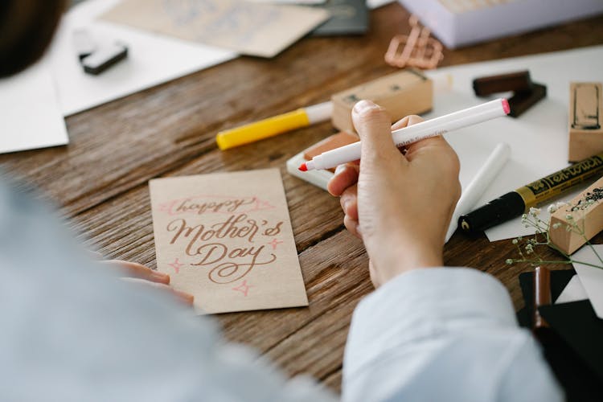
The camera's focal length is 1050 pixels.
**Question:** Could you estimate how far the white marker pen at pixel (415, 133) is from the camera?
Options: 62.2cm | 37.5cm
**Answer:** 62.2cm

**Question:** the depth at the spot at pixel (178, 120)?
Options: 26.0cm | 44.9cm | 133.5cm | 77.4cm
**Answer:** 77.4cm

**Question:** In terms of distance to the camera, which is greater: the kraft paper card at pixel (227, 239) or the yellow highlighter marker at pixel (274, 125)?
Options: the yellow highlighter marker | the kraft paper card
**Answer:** the yellow highlighter marker

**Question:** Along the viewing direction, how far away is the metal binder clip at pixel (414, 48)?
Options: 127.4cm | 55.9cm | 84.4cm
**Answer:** 84.4cm

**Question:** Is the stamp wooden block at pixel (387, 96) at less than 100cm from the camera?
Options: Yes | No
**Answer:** Yes

